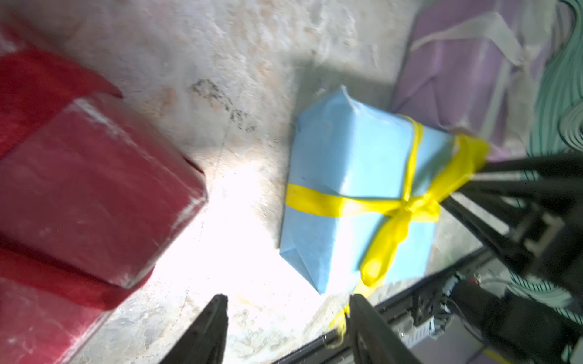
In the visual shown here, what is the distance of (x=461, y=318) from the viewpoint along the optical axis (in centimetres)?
35.4

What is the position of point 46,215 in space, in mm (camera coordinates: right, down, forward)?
(-97, 11, 82)

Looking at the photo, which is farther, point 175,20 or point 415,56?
point 415,56

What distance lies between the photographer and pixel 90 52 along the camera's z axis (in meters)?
0.133

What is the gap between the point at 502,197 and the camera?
156mm

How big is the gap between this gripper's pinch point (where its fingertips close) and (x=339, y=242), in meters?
0.068

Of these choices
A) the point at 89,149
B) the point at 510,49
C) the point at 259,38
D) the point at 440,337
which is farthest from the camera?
the point at 440,337

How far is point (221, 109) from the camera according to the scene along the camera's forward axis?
6.79 inches

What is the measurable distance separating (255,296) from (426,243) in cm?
18.2

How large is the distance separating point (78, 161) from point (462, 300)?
0.514m

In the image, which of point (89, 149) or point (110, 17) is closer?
point (89, 149)

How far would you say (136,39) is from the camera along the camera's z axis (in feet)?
0.463

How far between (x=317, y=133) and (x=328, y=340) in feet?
0.879

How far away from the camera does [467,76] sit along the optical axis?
0.626ft

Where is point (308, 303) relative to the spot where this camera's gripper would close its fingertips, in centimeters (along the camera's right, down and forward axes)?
(2.7, 8.7, 16.0)

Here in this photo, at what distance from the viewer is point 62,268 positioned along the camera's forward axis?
87 mm

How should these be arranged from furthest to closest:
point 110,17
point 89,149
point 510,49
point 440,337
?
point 440,337, point 510,49, point 110,17, point 89,149

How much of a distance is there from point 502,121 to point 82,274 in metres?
0.366

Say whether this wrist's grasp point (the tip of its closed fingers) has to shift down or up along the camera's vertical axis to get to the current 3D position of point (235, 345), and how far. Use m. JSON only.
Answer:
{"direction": "down", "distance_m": 0.111}

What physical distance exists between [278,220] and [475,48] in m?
0.241

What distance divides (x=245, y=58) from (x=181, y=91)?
5.9 centimetres

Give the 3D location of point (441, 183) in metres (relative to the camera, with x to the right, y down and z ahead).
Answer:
(0.130, -0.002, 0.173)

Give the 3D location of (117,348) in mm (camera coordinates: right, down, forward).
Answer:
(-144, 129, 172)

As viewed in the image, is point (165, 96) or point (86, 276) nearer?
point (86, 276)

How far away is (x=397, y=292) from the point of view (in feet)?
1.086

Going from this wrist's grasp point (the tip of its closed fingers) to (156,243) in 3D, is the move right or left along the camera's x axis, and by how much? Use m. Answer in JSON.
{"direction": "left", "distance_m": 0.065}

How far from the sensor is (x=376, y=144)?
146 millimetres
